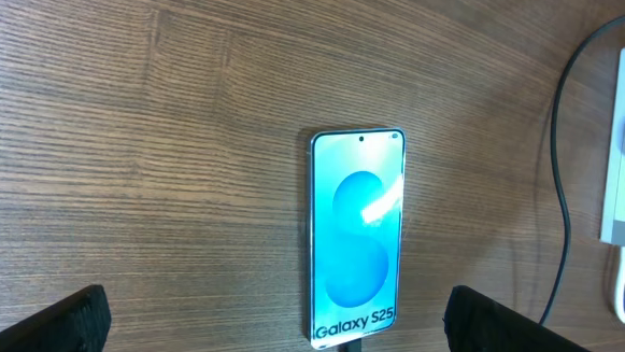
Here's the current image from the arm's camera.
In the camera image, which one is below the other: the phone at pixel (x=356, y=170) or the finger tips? the finger tips
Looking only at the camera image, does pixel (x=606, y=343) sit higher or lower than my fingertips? lower
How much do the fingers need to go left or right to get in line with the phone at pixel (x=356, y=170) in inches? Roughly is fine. right 2 inches
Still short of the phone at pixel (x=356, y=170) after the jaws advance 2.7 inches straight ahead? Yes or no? yes
